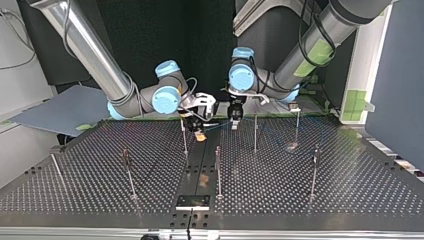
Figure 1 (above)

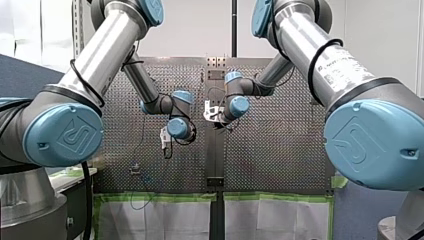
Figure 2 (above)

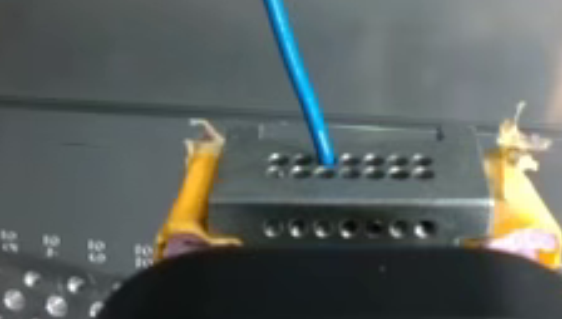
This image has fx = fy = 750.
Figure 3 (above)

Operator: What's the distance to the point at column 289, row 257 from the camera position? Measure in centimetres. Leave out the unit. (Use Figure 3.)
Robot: 8.6
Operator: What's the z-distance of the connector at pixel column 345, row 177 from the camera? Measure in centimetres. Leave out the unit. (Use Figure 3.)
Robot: 11.7
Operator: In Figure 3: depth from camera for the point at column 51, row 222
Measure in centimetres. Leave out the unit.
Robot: 30.1
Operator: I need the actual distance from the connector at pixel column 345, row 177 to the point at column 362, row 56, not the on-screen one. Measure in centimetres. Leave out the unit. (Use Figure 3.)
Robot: 12.7
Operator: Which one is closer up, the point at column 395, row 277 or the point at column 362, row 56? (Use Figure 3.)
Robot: point at column 395, row 277
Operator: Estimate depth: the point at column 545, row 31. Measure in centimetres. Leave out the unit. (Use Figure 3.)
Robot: 21.5
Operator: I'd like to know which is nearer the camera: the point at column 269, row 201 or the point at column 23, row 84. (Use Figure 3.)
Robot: point at column 269, row 201
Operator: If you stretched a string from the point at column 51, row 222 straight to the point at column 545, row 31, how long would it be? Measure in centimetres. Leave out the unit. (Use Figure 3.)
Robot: 19.7
